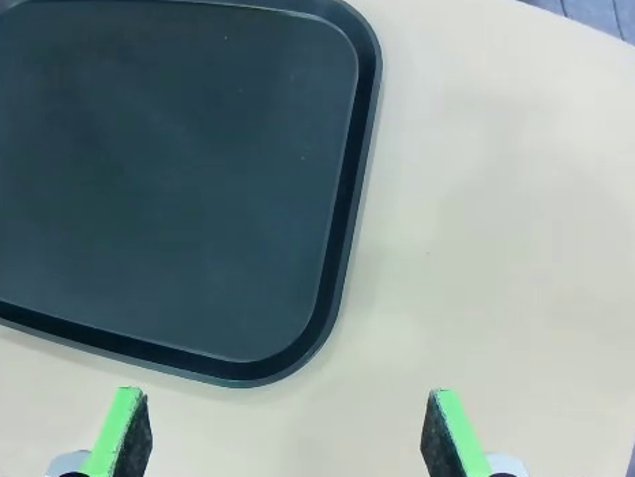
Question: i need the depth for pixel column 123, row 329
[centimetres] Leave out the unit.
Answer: 29.1

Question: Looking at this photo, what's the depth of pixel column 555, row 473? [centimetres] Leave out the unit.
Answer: 28.4

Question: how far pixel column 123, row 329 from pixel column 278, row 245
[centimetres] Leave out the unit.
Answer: 11.2

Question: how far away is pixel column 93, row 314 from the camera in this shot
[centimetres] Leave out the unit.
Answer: 29.3

